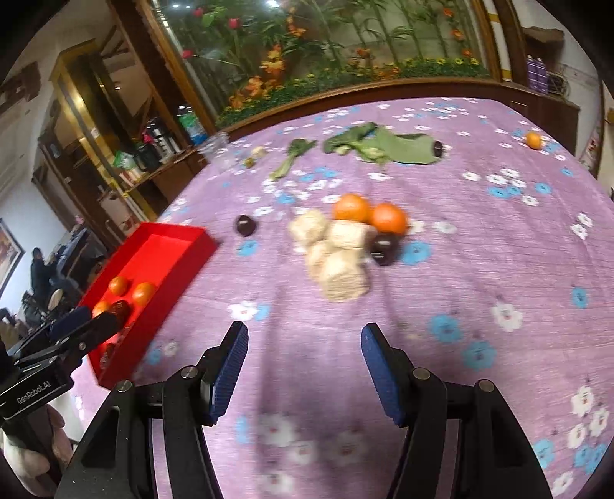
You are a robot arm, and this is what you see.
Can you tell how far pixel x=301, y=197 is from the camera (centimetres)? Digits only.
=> 29.8
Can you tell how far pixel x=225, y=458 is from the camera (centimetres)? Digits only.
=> 11.7
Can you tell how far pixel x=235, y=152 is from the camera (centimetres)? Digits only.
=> 60.9
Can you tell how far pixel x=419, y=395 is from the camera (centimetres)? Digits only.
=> 6.2
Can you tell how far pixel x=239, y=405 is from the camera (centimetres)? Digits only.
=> 14.4
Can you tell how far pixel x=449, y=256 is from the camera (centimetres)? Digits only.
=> 16.5
